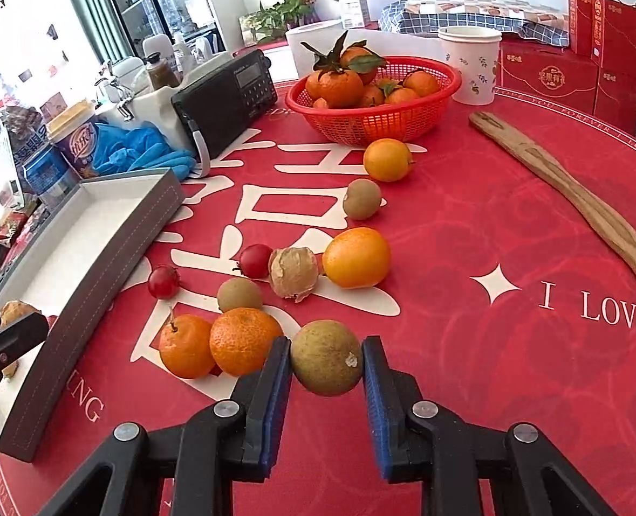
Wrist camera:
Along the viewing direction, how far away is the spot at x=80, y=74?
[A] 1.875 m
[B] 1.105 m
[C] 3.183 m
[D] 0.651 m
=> [A]
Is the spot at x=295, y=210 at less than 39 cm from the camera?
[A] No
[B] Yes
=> [B]
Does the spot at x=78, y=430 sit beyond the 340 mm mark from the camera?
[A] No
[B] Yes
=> [A]
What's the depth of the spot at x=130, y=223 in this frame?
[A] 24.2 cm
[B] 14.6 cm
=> [A]
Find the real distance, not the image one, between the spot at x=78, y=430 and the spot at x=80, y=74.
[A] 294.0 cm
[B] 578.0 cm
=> [A]
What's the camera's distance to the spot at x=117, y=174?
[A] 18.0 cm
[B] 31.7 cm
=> [B]
